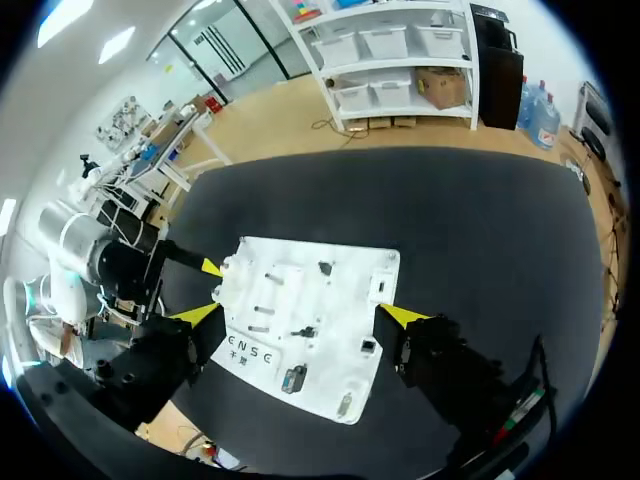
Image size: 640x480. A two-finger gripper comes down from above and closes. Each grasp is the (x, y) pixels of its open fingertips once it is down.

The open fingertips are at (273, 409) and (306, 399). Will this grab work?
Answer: No

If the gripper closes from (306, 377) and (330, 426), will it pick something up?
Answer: No

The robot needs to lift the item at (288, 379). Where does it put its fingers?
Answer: [[277, 376], [322, 379]]

